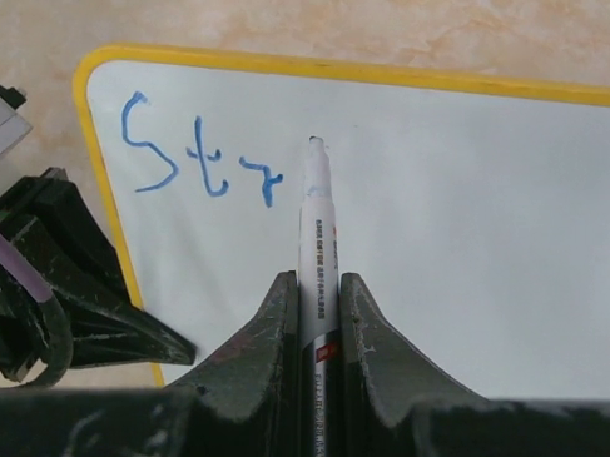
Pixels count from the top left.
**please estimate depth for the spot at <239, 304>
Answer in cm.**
29.7

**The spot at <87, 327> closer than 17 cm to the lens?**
no

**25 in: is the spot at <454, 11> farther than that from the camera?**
no

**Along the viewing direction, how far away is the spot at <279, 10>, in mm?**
462

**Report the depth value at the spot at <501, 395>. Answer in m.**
0.303

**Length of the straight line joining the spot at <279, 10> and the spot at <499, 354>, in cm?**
33.5

